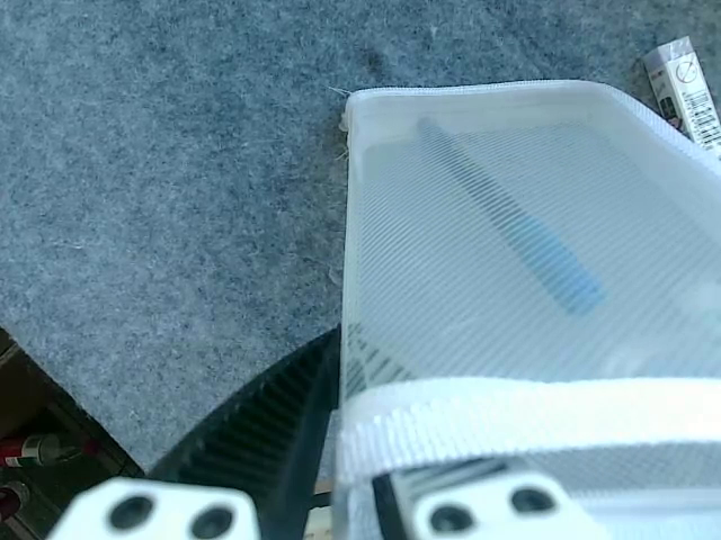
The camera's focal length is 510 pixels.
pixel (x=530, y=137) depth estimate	0.226 metres
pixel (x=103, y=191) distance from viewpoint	0.257 metres
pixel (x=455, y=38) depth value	0.244 metres
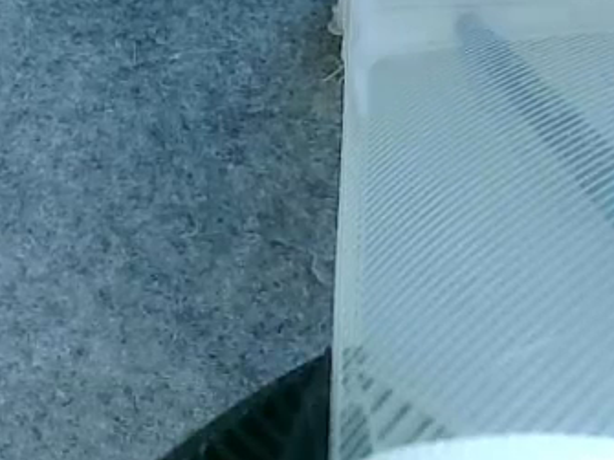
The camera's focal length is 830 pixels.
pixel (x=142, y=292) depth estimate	0.262 metres
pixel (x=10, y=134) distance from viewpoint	0.265 metres
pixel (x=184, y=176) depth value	0.259 metres
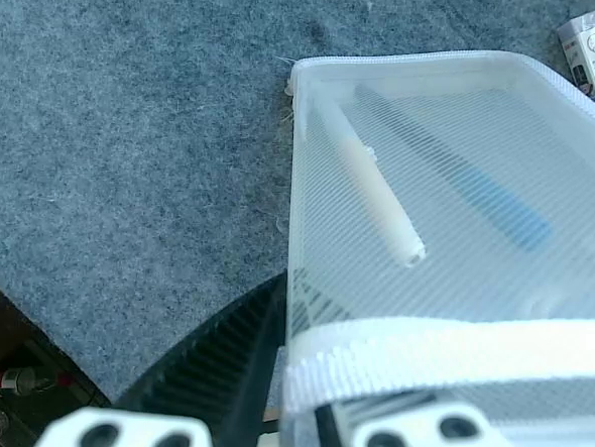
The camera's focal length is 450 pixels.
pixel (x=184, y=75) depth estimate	0.251 metres
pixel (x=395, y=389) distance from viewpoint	0.081 metres
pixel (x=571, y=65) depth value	0.236 metres
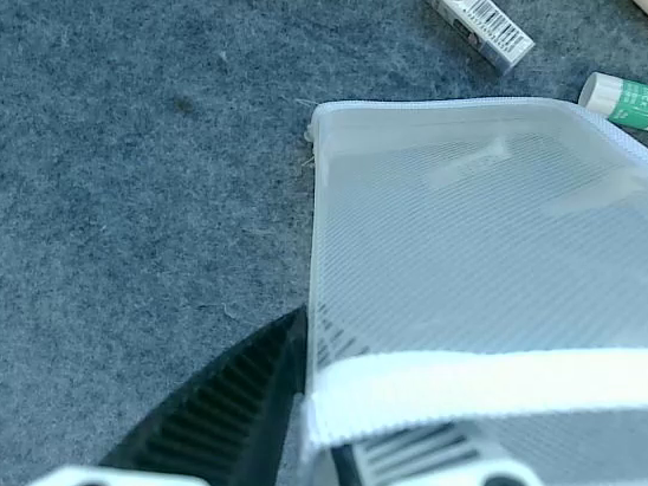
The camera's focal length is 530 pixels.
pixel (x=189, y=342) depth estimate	0.272 metres
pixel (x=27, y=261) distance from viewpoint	0.279 metres
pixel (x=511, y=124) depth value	0.248 metres
